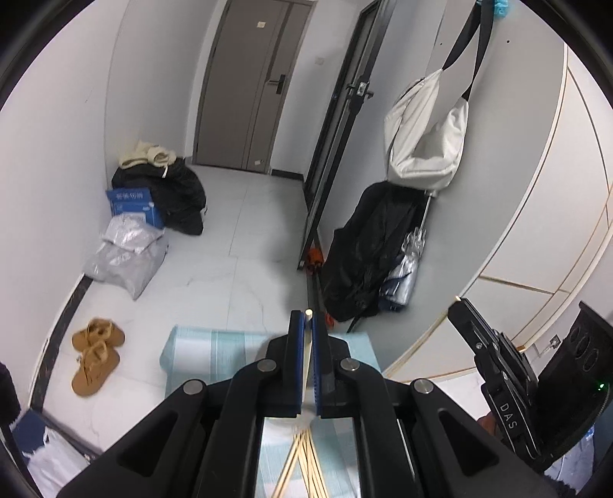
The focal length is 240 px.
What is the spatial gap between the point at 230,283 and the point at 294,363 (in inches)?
44.11

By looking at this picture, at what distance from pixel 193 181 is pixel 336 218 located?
2.676 ft

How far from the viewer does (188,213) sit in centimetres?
120.2

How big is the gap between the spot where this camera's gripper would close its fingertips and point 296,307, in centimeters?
101.3

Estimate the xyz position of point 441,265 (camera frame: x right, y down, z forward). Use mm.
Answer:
(321, 9, 494)

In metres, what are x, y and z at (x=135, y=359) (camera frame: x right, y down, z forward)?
(-0.655, 0.377, 0.672)

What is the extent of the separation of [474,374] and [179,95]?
9.802 ft

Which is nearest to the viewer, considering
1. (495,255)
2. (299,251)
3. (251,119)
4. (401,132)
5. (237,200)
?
(495,255)

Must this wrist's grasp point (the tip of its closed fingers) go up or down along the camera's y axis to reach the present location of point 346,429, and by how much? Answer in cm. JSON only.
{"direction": "down", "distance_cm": 28.0}

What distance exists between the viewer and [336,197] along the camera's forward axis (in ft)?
4.071

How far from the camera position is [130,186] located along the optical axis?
904 millimetres

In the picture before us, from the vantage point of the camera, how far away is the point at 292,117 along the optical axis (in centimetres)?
204.7

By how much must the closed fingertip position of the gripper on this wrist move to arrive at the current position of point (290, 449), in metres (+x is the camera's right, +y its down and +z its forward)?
(-0.026, 0.285, 0.177)

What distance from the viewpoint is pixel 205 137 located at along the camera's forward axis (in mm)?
2065

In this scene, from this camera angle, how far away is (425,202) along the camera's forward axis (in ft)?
1.724

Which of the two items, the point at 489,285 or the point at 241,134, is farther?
the point at 241,134

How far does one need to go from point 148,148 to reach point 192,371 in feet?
4.210

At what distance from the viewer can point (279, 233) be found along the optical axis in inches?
62.20

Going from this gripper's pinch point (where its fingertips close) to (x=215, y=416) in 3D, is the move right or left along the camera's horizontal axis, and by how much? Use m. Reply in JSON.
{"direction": "left", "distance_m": 0.030}

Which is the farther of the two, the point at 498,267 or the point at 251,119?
the point at 251,119

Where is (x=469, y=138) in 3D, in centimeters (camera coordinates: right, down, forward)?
(37.8, -28.4, 39.3)

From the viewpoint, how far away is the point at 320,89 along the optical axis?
1.858 m

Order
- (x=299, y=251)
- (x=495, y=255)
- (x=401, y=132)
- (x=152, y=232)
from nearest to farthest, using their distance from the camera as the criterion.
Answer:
(x=495, y=255) < (x=401, y=132) < (x=152, y=232) < (x=299, y=251)

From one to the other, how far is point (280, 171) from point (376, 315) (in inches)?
82.67

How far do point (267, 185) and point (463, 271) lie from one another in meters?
2.048

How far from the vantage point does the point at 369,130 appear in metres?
0.916

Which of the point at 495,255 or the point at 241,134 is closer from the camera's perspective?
the point at 495,255
